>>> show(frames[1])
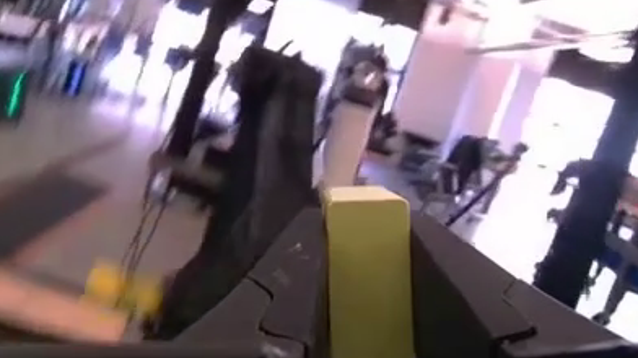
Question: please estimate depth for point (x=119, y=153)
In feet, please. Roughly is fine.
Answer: 15 ft

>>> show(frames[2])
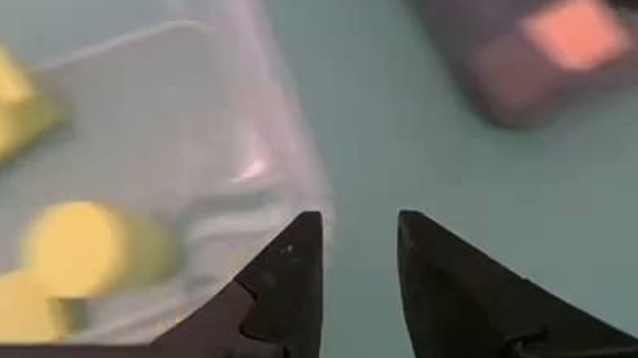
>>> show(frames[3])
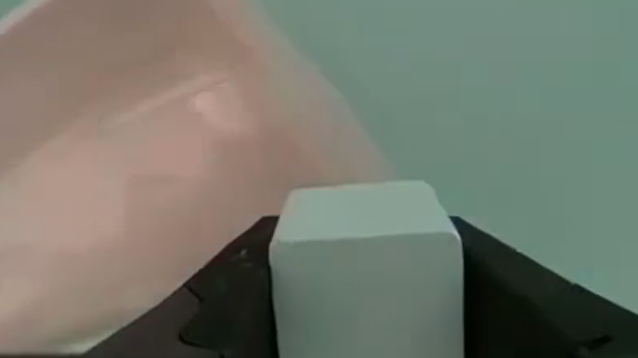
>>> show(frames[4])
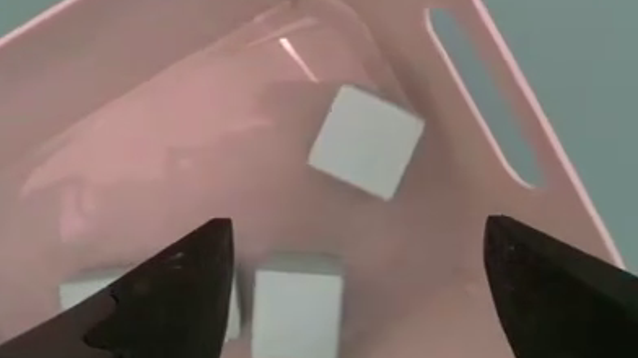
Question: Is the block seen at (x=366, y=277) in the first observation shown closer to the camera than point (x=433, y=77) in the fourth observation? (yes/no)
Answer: Yes

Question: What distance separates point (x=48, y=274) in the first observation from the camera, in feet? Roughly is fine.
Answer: 8 ft

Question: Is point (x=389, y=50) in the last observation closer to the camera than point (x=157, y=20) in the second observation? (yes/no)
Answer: Yes

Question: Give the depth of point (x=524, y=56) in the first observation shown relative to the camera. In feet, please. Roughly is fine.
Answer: 15 ft

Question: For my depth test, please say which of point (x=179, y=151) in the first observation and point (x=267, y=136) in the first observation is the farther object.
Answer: Point (x=179, y=151) in the first observation

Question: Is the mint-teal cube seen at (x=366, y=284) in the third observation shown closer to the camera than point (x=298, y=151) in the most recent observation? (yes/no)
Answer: Yes

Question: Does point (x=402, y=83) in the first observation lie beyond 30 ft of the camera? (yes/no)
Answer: No

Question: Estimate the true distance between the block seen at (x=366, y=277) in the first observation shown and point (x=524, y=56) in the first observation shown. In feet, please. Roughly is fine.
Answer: 17 ft

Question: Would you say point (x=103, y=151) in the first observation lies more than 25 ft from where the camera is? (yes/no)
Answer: No

